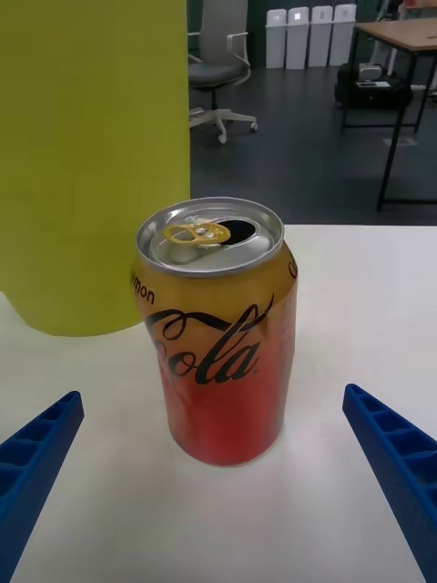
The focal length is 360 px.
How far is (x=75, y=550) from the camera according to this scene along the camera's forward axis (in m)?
0.154

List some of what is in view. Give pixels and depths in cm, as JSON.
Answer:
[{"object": "can", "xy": [219, 332], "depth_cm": 11.7}]

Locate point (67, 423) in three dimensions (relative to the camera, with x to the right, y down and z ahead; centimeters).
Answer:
(-5.0, 4.4, 12.2)

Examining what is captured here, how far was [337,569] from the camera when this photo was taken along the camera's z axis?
0.467 feet

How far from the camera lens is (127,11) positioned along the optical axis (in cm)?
15.7

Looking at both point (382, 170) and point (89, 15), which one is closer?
point (89, 15)

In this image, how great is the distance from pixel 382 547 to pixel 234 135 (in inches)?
121.63

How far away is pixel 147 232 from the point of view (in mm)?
130

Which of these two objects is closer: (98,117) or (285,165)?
(98,117)

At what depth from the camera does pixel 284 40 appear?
4.308 m

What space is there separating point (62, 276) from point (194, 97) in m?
3.436

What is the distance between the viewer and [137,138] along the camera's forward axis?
0.636 feet

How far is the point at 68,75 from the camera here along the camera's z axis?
158mm

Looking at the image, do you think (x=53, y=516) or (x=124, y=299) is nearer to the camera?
(x=53, y=516)

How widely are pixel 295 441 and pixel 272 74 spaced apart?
18.197ft

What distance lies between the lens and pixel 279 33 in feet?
14.015

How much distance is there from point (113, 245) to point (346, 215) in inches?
68.91

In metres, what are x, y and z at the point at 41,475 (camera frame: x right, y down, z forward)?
(-0.049, 0.051, 0.100)
